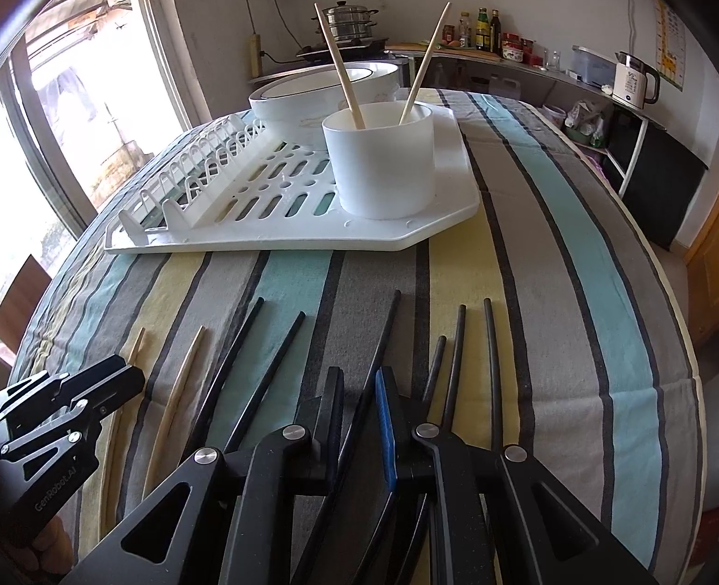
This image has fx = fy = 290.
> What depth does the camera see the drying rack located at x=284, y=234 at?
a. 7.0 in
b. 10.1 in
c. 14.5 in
a
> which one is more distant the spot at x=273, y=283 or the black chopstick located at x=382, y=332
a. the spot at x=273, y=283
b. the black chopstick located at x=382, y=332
a
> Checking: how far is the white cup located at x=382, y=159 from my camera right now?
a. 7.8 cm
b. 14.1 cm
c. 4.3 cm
b
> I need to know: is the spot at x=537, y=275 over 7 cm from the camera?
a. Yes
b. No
a
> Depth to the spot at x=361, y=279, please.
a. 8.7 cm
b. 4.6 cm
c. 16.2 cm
c
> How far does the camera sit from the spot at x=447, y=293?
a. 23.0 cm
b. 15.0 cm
b
